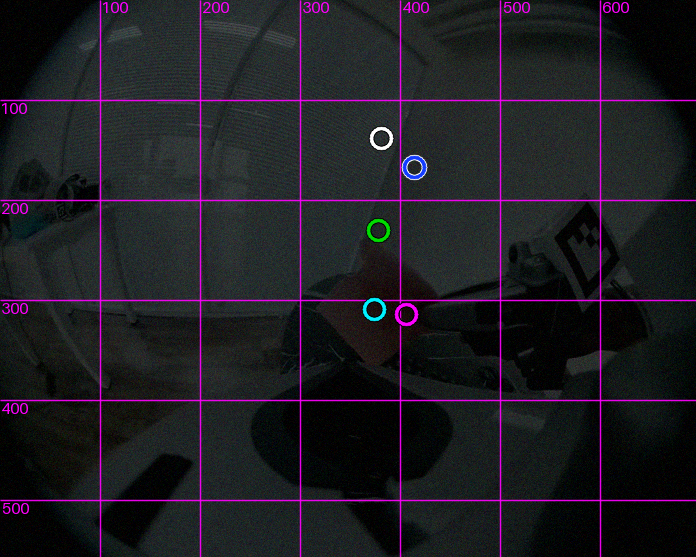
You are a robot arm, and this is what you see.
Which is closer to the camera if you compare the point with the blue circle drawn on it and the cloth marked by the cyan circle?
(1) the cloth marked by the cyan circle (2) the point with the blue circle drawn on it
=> (1)
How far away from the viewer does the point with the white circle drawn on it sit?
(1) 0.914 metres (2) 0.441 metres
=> (1)
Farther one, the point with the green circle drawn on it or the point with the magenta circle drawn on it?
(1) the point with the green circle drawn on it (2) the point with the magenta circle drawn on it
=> (1)
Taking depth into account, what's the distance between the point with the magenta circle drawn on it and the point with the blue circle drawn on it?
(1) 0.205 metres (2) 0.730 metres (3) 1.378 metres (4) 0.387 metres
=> (3)
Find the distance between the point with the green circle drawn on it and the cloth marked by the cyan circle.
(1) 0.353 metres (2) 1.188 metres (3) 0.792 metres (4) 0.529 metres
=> (2)
